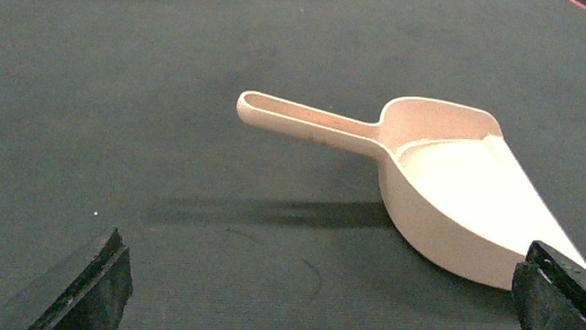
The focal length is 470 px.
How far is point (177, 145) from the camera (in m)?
0.507
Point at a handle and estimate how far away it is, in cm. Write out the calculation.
Pixel: (270, 112)
Opposite edges: (238, 104), (377, 143)
Apparent size = √((377 − 238)² + (143 − 104)²) = 144 px
Physical size ≈ 11.8 cm
Depth = focal length × physical size / apparent size = 470 × 11.8 / 144 = 38.5 cm
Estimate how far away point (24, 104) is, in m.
0.572
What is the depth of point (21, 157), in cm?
47.5
